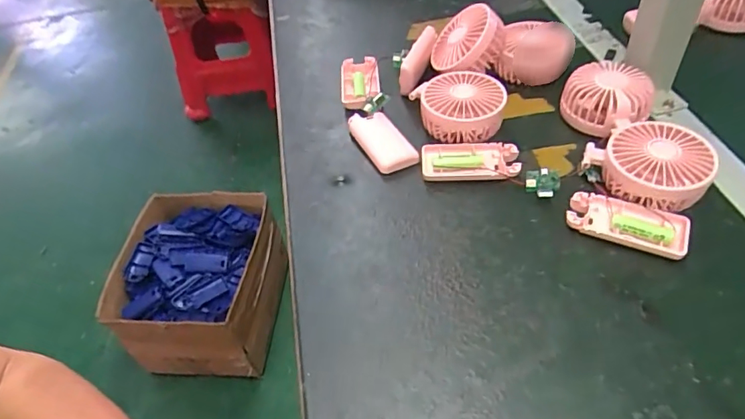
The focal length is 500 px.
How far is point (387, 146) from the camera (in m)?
0.52
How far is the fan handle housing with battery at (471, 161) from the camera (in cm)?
50.2
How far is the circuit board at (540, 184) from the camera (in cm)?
47.1
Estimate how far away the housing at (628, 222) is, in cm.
43.9
